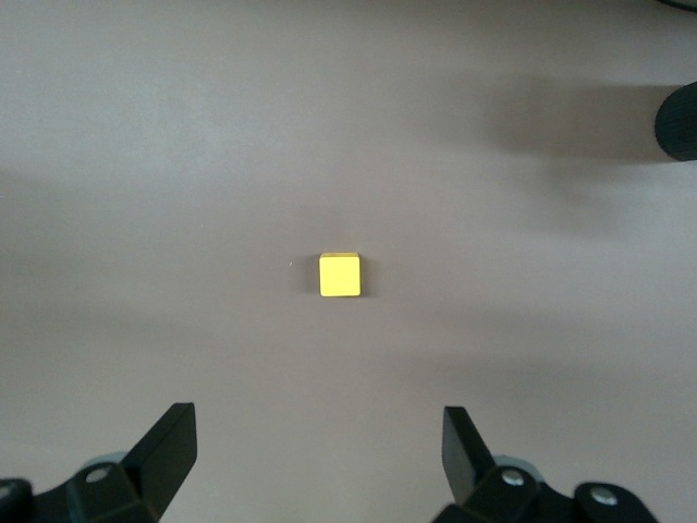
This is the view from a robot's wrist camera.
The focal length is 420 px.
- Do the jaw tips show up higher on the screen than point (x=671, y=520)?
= yes
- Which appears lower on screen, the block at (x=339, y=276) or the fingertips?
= the fingertips
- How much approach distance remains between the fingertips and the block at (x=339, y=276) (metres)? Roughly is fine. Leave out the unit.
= 0.37
